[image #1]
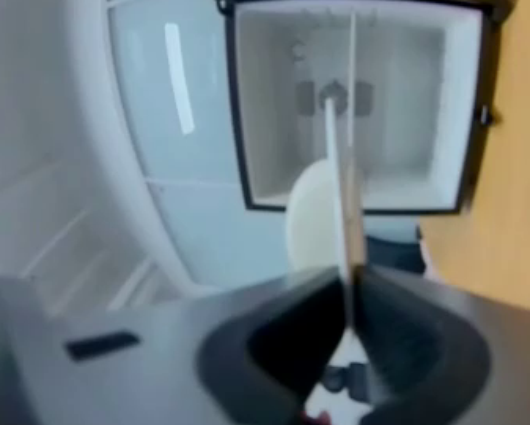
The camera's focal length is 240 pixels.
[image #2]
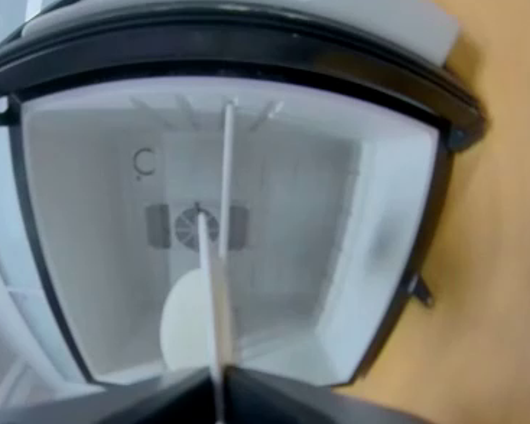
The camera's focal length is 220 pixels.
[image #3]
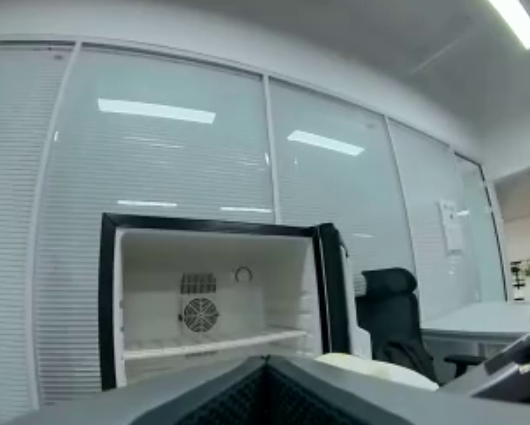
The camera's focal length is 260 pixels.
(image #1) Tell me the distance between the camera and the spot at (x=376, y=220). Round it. 120 cm.
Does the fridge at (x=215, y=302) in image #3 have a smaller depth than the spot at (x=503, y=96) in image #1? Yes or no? No.
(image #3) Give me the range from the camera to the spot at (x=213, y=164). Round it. 123 cm.
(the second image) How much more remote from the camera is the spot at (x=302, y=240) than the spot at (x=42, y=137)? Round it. 28 cm.
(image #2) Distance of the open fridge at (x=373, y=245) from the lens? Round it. 29 cm.
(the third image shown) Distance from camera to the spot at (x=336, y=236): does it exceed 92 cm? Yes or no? No.
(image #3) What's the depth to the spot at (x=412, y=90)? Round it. 249 cm.
